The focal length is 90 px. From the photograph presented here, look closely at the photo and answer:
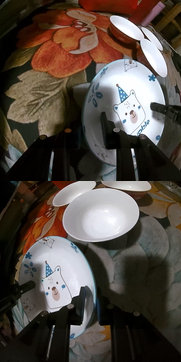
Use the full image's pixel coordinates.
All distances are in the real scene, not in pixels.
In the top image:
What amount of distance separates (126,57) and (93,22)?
0.16 metres

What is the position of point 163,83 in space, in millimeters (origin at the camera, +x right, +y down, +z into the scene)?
(257, -26, 219)

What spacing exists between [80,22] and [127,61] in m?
0.19

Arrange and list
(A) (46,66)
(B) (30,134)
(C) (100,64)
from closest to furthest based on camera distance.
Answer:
(B) (30,134), (A) (46,66), (C) (100,64)

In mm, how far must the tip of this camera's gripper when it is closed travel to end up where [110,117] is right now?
28

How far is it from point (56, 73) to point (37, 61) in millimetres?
51

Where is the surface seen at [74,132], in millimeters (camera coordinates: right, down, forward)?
(-16, 41, 77)

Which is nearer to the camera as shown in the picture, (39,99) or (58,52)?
(39,99)

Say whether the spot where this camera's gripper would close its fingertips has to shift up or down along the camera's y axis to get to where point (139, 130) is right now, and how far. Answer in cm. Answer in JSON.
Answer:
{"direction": "down", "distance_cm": 4.3}

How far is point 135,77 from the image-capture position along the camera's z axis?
154mm

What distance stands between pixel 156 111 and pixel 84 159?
7.11 inches

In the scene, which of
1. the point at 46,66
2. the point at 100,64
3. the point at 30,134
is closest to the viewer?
the point at 30,134

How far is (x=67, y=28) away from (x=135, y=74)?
20.3 centimetres

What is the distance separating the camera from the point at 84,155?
116 mm

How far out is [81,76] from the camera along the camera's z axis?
15.2 cm

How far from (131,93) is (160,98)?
0.08 meters

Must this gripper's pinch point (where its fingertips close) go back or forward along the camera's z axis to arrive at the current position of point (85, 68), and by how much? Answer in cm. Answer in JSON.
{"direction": "forward", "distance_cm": 2.8}

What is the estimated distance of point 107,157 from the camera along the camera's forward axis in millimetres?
96

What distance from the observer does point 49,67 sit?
141 millimetres

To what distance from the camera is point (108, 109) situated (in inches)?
5.28

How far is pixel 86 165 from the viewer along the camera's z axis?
0.11m

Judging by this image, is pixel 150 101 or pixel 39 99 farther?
pixel 150 101

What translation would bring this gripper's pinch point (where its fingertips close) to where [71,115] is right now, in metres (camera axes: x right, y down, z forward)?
(-0.035, 0.002, 0.001)

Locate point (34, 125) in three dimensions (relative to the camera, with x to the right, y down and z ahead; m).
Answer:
(-0.093, 0.055, 0.111)

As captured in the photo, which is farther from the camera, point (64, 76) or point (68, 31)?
point (68, 31)

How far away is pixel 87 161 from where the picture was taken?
0.11m

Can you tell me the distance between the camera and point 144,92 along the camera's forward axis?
158mm
